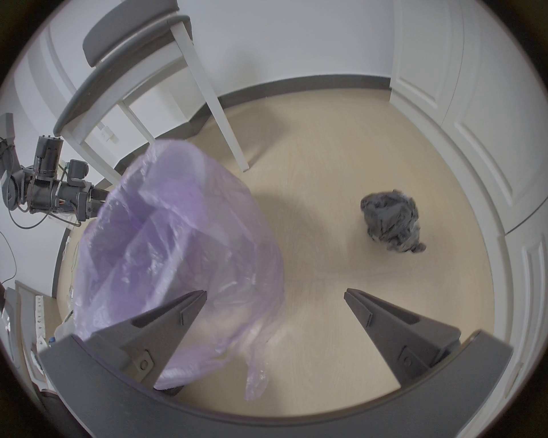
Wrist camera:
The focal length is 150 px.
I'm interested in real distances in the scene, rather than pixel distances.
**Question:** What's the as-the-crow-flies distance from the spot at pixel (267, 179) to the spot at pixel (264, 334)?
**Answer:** Roughly 37.5 cm.

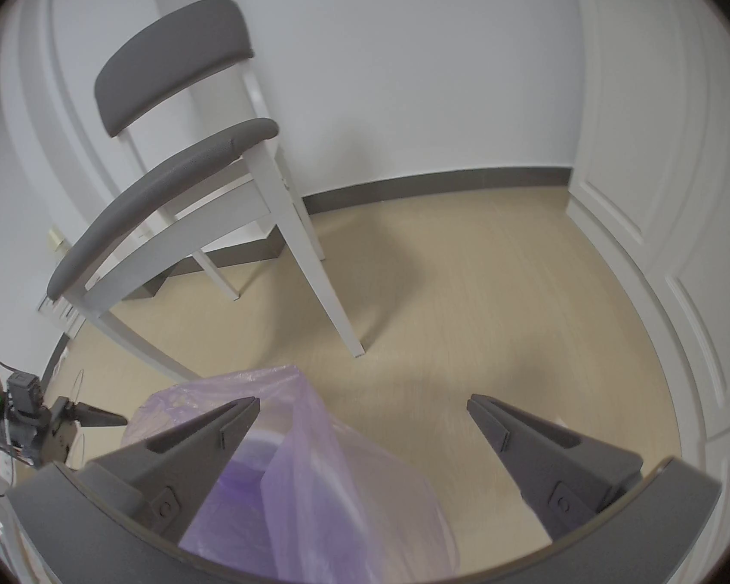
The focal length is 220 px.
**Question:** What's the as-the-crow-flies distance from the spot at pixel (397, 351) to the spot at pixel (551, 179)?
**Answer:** Roughly 96.0 cm.

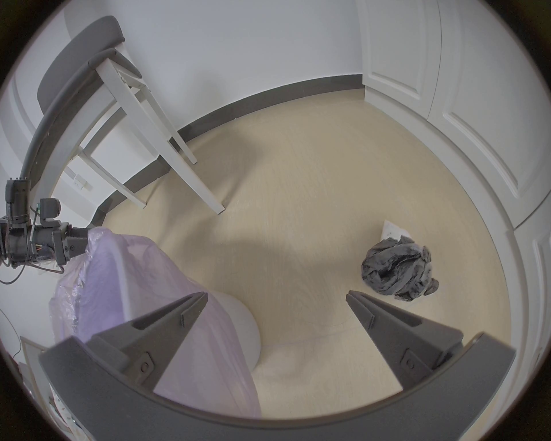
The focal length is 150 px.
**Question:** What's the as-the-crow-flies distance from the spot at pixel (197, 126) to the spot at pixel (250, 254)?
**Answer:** Roughly 85.7 cm.

